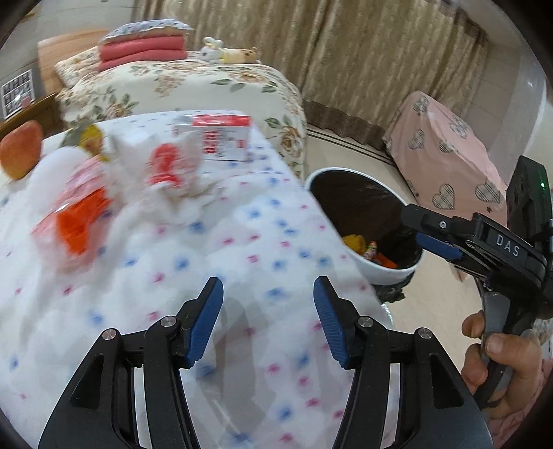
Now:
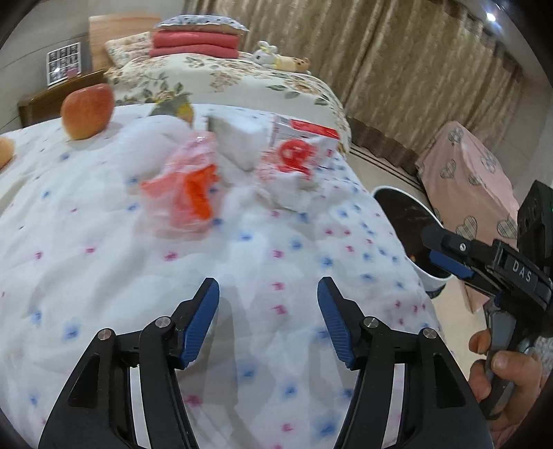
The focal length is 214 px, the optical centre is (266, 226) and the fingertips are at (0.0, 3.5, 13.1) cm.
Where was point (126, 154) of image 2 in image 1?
[34, 193]
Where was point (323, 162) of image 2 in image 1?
[236, 155]
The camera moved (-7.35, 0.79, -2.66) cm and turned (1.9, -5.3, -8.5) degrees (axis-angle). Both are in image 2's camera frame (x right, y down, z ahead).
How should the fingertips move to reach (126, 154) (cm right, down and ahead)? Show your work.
Match in image 1: (34, 193)
Lens distortion: too large to triangulate
Depth: about 15.0 cm
Right of the camera: about -12.3 cm
Down from the camera: about -6.4 cm
From the fingertips = (right, down, depth) - fingertips = (-12.3, -6.4, 15.0) - (0.0, 3.5, 13.1) = (-12.3, -9.9, 1.9) cm
Between the fingers? no
